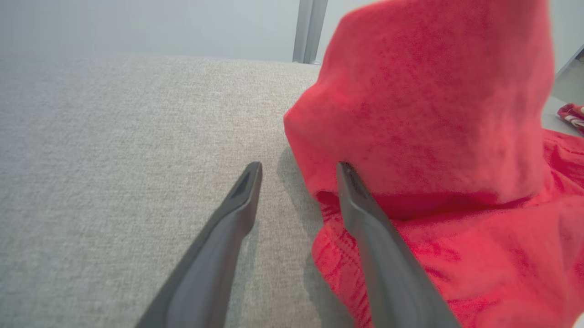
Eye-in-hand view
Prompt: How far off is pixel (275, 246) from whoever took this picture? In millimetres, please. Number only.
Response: 125

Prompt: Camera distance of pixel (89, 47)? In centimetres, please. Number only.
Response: 52.4

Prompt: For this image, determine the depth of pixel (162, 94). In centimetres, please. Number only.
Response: 21.2

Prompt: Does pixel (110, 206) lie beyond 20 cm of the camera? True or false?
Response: False

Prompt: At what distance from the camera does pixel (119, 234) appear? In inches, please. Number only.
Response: 4.6

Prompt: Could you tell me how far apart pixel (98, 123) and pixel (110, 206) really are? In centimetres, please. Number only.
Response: 8.7

